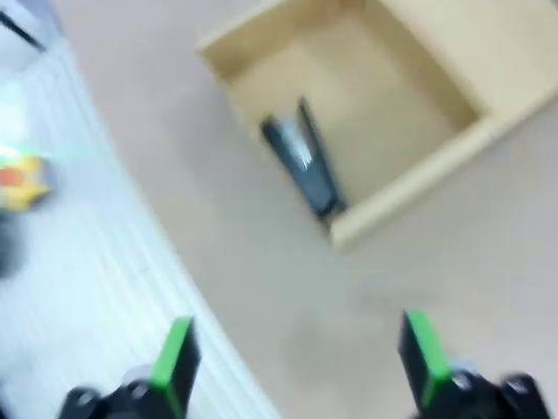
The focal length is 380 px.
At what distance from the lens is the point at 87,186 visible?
577mm

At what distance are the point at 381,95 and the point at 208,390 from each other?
0.465 meters

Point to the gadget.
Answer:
(302, 157)

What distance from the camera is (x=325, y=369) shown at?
36.8 cm

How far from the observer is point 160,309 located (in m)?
0.535

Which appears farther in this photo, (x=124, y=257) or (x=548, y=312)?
(x=124, y=257)

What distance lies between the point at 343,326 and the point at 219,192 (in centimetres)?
19.3

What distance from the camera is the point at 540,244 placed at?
348 millimetres

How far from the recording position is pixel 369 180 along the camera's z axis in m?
0.384

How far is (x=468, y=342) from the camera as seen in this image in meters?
0.348

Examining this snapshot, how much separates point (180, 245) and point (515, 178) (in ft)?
1.248

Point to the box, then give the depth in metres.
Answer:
(429,175), 0.293 metres

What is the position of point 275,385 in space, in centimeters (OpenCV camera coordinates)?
(-0.5, 18.7, 37.2)

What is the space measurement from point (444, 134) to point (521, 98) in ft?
0.332

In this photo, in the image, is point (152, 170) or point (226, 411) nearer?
point (152, 170)

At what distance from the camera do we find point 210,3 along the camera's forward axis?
437 mm

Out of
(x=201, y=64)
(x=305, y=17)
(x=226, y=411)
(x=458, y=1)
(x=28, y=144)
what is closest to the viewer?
(x=458, y=1)

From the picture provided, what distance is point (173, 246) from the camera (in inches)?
15.93

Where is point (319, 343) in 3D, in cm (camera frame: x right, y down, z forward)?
(4.1, 13.8, 37.2)
